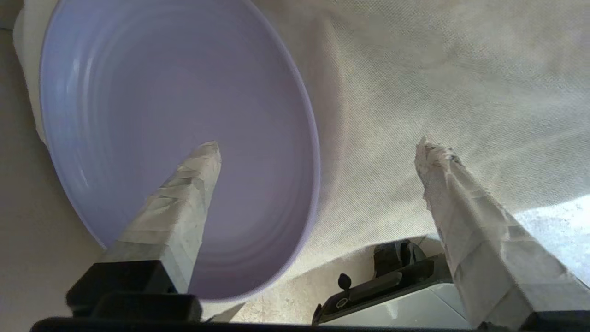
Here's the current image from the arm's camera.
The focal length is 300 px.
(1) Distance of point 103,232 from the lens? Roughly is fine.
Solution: I'd estimate 206 millimeters.
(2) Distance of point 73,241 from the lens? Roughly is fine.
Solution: I'd estimate 236 millimeters.
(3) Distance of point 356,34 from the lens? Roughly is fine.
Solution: I'd estimate 120 millimeters.
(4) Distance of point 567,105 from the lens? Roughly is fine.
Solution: I'd estimate 103 millimeters.
